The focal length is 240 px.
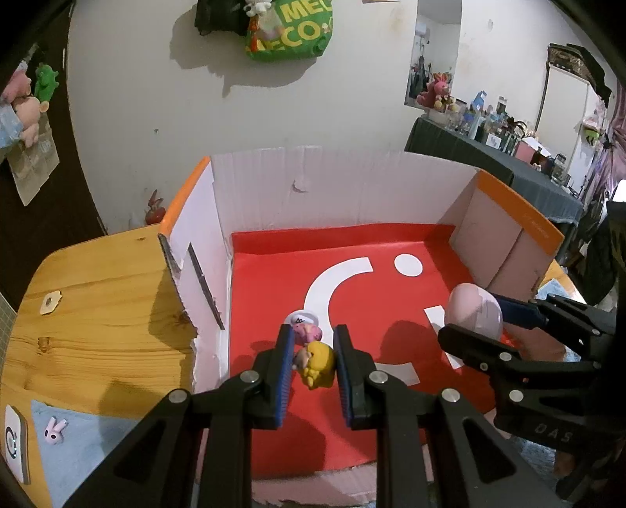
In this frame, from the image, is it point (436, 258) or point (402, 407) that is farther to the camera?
point (436, 258)

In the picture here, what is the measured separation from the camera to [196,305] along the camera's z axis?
128mm

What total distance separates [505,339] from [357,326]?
153 mm

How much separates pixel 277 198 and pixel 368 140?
3.700ft

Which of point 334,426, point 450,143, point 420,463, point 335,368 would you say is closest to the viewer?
point 420,463

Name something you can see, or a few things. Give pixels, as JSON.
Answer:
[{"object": "wooden tabletop", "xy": [98, 305]}]

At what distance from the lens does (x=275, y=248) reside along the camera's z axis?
228 millimetres

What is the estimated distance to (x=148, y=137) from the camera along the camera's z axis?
80.9 centimetres

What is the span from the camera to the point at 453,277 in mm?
229

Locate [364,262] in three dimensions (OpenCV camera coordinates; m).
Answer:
(0.051, -0.009, 0.237)

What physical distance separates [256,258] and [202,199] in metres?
0.092

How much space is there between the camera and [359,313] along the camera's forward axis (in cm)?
19.7

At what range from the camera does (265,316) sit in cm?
18.9

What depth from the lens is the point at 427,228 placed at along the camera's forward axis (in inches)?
9.54

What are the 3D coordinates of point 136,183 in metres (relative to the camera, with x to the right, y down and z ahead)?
(-0.937, -0.465, 0.949)

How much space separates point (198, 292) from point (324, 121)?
1117 mm

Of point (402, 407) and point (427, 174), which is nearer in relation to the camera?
point (402, 407)

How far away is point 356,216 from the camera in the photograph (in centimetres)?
21.8
